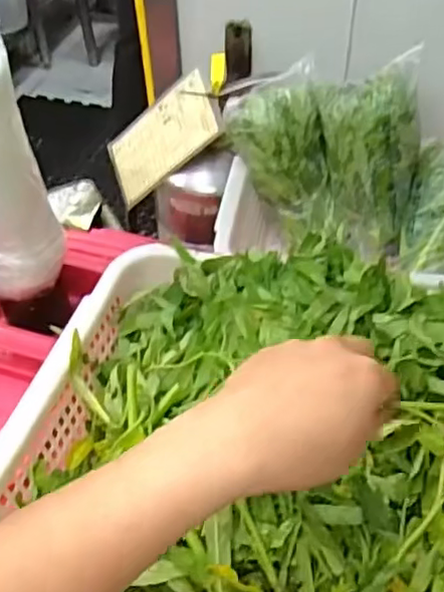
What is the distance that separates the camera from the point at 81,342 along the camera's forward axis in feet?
1.730

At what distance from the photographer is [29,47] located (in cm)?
216.7

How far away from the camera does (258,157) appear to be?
27.28 inches

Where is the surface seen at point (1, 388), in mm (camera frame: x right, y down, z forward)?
(-227, 95, 634)

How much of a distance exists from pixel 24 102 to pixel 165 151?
1.454 m

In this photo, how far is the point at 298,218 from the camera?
717mm

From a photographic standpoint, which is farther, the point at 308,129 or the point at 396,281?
the point at 308,129

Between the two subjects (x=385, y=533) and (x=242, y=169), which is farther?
(x=242, y=169)

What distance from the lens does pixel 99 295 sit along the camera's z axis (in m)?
0.561

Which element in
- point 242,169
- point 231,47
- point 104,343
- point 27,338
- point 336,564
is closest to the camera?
point 336,564

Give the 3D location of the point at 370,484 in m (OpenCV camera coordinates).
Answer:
(0.106, 0.135, 0.444)

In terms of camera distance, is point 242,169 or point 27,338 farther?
point 242,169

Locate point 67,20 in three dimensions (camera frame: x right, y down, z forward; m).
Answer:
(-0.534, -0.949, 2.225)

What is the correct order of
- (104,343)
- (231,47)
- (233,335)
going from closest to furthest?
(233,335), (104,343), (231,47)

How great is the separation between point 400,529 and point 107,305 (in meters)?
0.307

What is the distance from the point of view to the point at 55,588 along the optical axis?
0.234 metres

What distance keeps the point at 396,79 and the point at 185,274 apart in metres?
0.299

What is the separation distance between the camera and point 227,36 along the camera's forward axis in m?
0.805

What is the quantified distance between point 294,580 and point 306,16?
62.1 centimetres

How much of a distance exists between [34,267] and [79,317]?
0.294 feet

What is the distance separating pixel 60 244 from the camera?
2.028 feet

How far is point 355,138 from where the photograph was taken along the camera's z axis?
0.671m

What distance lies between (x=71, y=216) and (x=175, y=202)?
412mm
